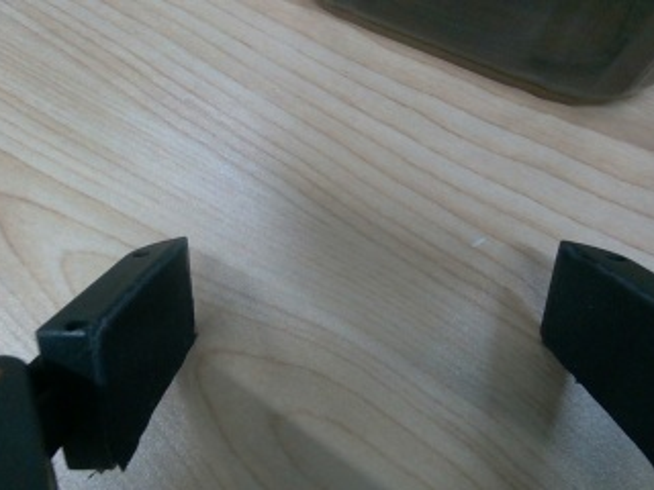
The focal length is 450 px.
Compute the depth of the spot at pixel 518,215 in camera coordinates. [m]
0.115 meters
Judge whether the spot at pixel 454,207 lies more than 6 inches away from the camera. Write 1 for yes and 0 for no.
0
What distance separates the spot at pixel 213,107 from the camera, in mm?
133 millimeters
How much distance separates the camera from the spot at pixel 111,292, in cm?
6.7 centimeters
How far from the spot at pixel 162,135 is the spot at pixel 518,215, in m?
0.101 meters
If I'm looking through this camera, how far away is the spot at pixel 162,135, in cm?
12.8 centimeters
